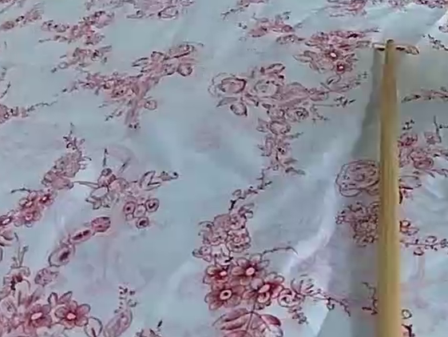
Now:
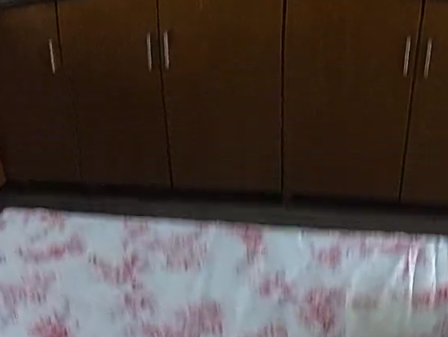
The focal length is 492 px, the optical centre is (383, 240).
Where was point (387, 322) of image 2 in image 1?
[428, 68]
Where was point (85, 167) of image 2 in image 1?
hidden
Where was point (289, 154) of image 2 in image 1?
out of view
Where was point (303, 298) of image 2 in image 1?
[311, 39]
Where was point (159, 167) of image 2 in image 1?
hidden
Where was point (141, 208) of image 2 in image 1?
hidden
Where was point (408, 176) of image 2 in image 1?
hidden
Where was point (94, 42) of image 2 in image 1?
out of view
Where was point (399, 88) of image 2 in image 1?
out of view
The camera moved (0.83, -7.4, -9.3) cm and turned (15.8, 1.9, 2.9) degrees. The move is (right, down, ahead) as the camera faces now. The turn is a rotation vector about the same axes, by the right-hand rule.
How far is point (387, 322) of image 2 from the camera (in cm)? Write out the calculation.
Same point in image 1: (428, 68)
Lens distortion: too large to triangulate
Estimated depth ≈ 33.6 cm
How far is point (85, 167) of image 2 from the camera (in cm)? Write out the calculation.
Same point in image 1: hidden, so can't triangulate
Estimated depth ≈ 148.3 cm
